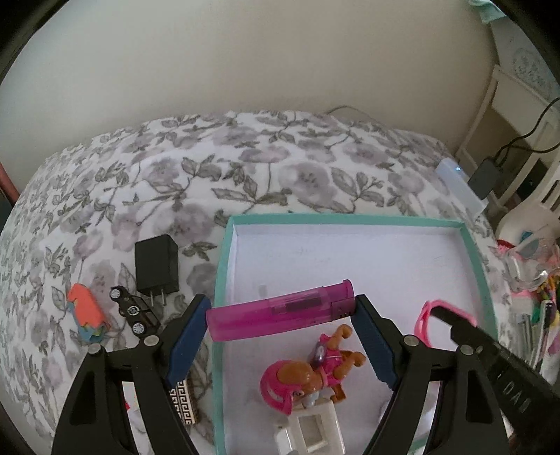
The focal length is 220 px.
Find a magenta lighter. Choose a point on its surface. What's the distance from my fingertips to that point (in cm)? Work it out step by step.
Where the fingertips would meet: at (278, 296), depth: about 13.1 cm
Magenta lighter: at (280, 311), depth: about 10.7 cm
Ahead = object depth - fingertip depth = 10.7 - 13.1 = -2.4 cm
Right of the fingertips: about 0.1 cm
Down from the fingertips: about 0.2 cm
Distance = sqrt(ahead^2 + right^2 + down^2) = sqrt((-2.4)^2 + 0.1^2 + 0.2^2) = 2.4 cm
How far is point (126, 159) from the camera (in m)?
0.304
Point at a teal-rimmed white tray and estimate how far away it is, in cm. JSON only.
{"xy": [224, 252], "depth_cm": 18.1}
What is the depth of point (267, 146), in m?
0.303
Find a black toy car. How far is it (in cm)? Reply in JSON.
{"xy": [134, 311], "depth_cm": 15.0}
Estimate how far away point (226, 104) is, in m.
0.383
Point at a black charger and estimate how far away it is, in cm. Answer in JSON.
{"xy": [156, 264], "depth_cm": 17.7}
